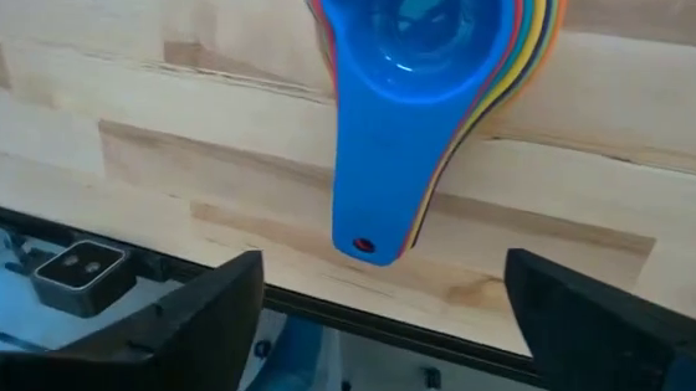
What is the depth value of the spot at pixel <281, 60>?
It's about 21.9 centimeters away.
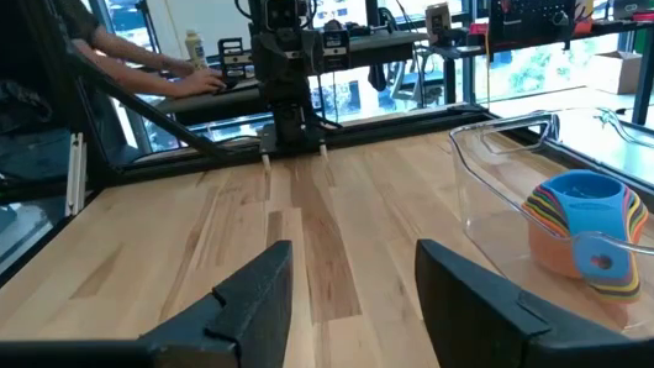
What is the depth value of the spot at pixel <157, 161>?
It's about 78.3 centimeters away.
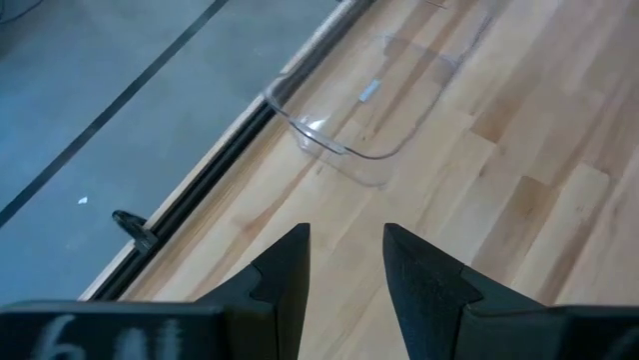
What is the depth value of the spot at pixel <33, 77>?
It's about 196.8 centimeters away.
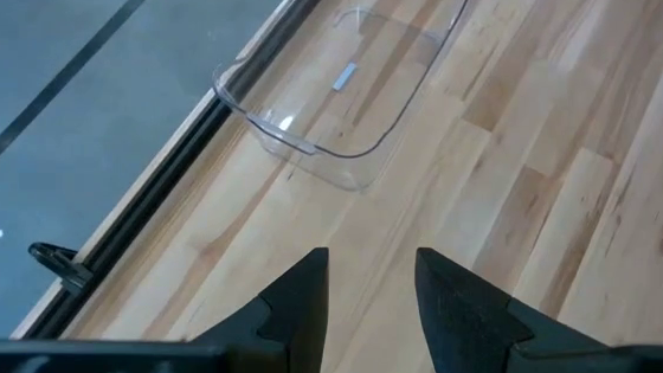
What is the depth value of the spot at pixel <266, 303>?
It's about 7.0 centimeters away.
